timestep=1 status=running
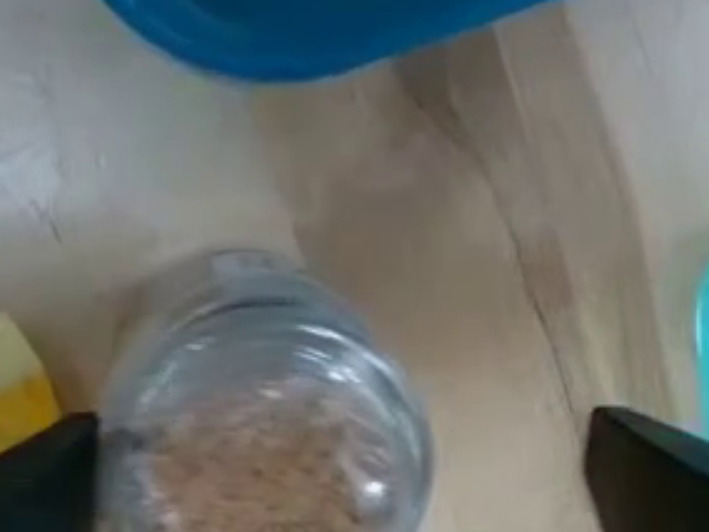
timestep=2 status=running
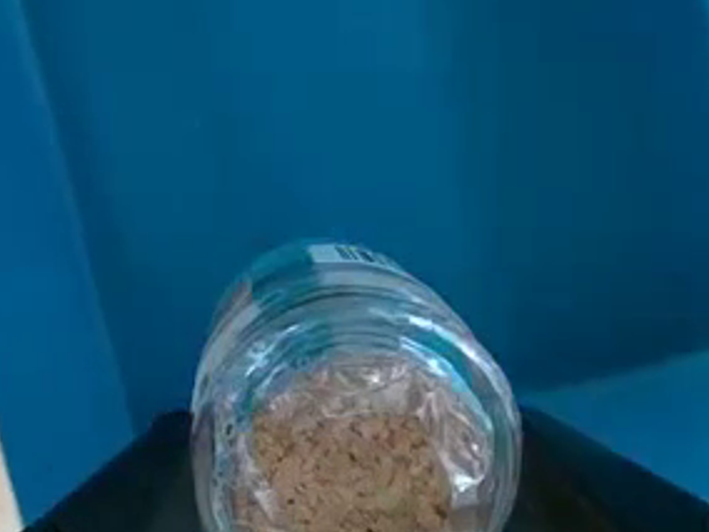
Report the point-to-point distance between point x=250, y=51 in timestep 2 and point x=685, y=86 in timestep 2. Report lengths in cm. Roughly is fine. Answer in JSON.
{"result_cm": 11}
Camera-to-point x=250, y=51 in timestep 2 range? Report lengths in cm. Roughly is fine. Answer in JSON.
{"result_cm": 20}
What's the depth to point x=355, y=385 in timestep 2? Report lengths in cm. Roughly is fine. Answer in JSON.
{"result_cm": 9}
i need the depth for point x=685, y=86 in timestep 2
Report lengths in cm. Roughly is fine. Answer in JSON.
{"result_cm": 21}
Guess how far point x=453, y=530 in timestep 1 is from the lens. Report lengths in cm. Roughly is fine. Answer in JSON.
{"result_cm": 15}
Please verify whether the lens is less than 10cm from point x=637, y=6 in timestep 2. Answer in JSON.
{"result": false}
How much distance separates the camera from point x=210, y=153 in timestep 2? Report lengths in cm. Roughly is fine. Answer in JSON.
{"result_cm": 20}
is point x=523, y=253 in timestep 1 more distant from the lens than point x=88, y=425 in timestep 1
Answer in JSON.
{"result": true}
